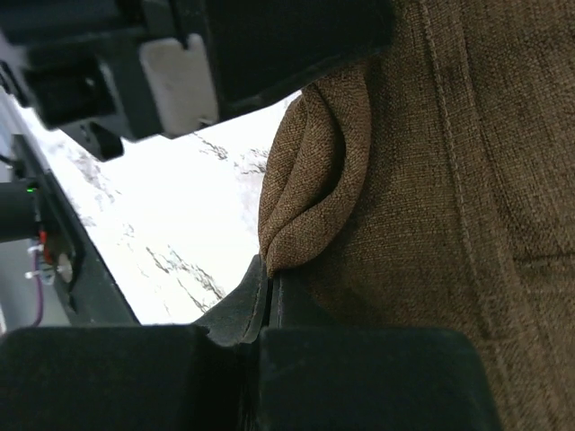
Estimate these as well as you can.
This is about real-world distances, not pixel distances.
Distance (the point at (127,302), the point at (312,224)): 23.5 centimeters
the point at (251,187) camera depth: 17.2 centimeters
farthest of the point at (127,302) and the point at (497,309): the point at (127,302)
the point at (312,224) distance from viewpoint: 11.1 centimeters
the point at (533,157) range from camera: 8.5 centimeters
